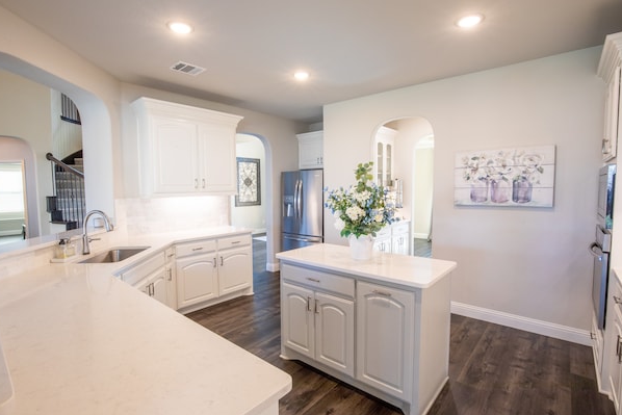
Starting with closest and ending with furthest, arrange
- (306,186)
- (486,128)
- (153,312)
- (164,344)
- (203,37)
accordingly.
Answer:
1. (164,344)
2. (153,312)
3. (203,37)
4. (486,128)
5. (306,186)

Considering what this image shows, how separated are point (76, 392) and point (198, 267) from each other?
2737 millimetres

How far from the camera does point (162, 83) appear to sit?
3.49 metres

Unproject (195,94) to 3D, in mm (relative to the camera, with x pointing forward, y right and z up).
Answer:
(3905, -1432, 1400)

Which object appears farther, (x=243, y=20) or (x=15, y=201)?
(x=15, y=201)

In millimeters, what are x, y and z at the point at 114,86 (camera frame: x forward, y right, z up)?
(3274, -2043, 1257)

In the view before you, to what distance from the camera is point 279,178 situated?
525 centimetres

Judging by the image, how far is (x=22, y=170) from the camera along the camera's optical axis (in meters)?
5.31

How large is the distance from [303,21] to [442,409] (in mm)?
2743

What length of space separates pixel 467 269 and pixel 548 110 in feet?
5.53

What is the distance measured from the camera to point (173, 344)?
3.59ft

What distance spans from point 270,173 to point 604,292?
4096 mm

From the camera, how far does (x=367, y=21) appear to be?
2.26 meters

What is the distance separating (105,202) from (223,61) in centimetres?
190

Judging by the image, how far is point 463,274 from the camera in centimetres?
346

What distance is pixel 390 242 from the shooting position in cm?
467

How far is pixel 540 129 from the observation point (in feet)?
9.85

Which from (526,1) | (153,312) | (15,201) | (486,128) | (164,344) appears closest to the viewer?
(164,344)

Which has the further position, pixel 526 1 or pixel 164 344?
pixel 526 1

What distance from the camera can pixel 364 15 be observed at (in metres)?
2.18

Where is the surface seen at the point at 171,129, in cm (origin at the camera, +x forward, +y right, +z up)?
(348, -154, 86)

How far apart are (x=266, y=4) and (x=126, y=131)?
2.26 metres

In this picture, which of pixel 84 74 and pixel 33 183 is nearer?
pixel 84 74
